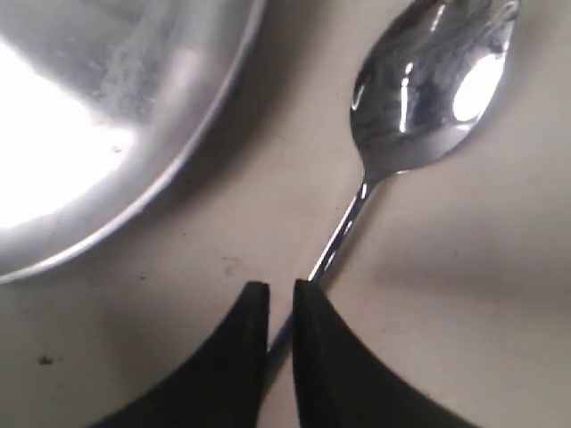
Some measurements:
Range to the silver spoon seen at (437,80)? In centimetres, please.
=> About 13.0 centimetres
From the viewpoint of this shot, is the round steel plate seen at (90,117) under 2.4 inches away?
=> No
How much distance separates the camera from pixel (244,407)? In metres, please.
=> About 0.065 metres
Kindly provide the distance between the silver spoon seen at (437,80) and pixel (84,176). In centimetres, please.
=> About 11.7 centimetres
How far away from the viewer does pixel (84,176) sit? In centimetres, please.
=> About 14.9 centimetres
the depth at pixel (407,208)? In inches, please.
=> About 5.7 inches
